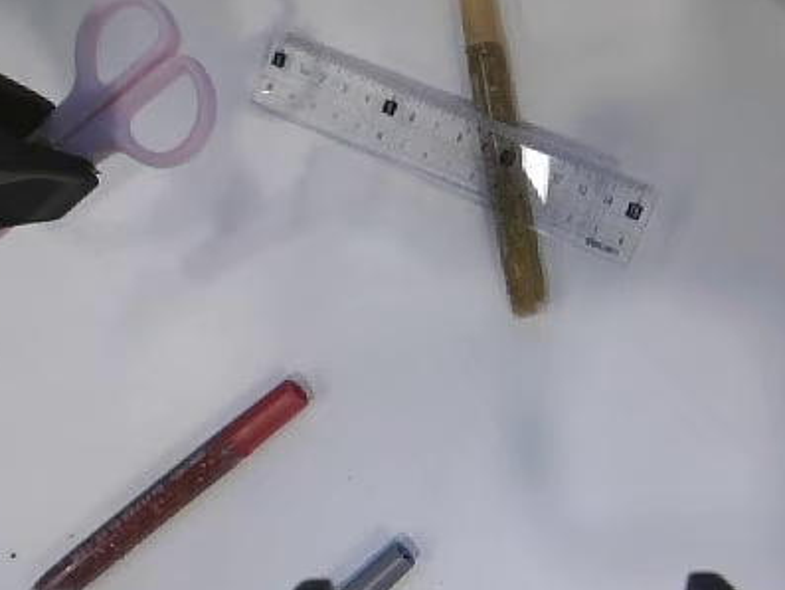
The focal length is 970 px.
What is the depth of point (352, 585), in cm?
35.5
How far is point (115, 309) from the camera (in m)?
0.38
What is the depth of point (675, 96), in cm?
34.7
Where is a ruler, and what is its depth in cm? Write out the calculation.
Position in the image: (380, 111)
Opposite edges: (265, 58), (645, 226)
Size in the image = √((645 - 265)² + (226 - 58)²) = 415 px
Physical size ≈ 15.9 cm
Distance = focal length × physical size / size in the image = 970 × 15.9 / 415 = 37.2 cm
